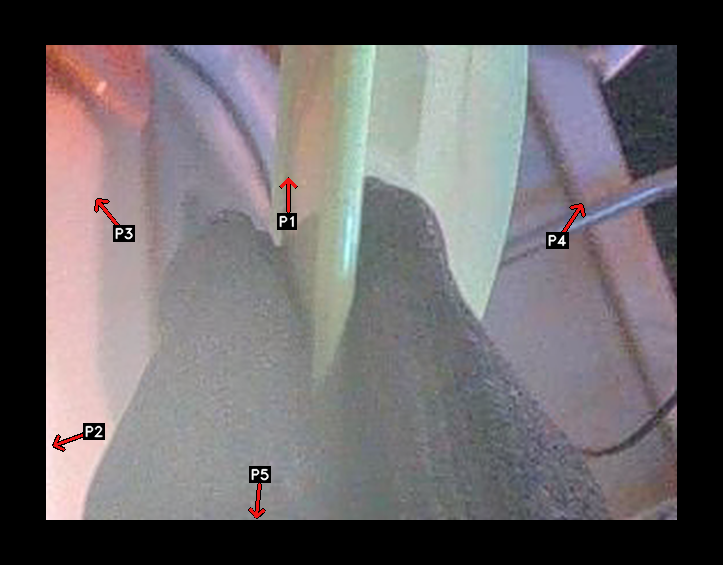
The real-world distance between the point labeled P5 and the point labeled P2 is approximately 17.9 cm.
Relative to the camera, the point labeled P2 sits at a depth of 22.4 cm.
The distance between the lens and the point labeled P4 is 64.9 cm.
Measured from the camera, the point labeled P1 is 8.3 cm away.
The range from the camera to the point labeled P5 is 6.1 cm.
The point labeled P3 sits 32.3 cm from the camera.
